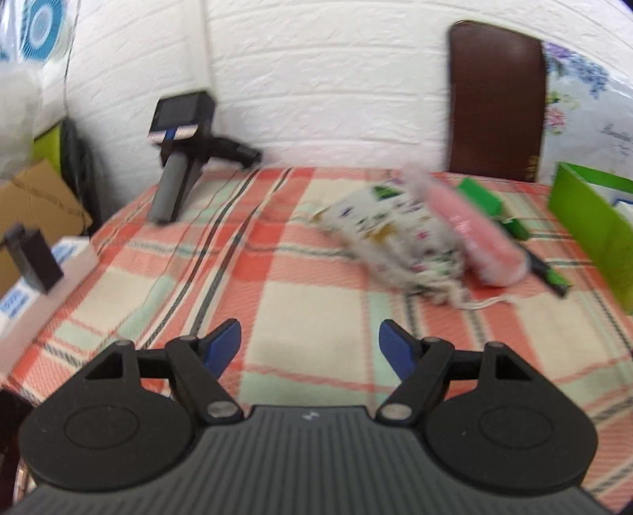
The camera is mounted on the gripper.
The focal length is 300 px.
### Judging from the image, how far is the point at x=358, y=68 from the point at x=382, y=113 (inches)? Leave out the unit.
3.0

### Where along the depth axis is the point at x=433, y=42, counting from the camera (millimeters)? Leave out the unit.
314

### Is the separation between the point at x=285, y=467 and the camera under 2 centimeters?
no

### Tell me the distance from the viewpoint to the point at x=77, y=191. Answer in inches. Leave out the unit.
16.7

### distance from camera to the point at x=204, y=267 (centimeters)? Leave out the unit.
25.0

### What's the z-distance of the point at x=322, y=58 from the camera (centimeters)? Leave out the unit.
35.7

